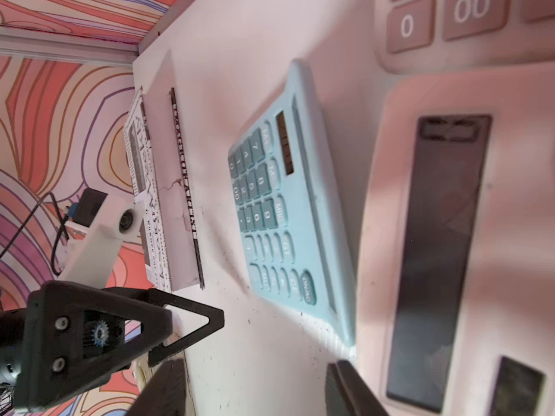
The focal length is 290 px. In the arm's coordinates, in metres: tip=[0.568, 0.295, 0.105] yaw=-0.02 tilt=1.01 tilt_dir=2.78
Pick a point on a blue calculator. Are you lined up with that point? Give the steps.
Blue calculator: at (285, 190)
Where the gripper would land if it went straight down: (354, 333)
Error right in the image ≈ -0.060 m
Error up in the image ≈ 0.050 m
Image right, in the arm's axes = (cos(yaw), sin(yaw)) = (cos(-0.02), sin(-0.02)) = (1.000, -0.020)
Image up, in the arm's axes = (-sin(yaw), cos(yaw)) = (0.020, 1.000)
Move = error right × image right + error up × image up = -0.060 × (1.000, -0.020) + 0.050 × (0.020, 1.000) = (-0.059, 0.051) m
Target = tip + move = (0.568, 0.295) + (-0.059, 0.051) = (0.509, 0.346) m
Length of the move = √((-0.059)² + 0.051²) = 0.078 m
Lined up (within 0.02 m)? 0.078 ≥ 0.02, so no
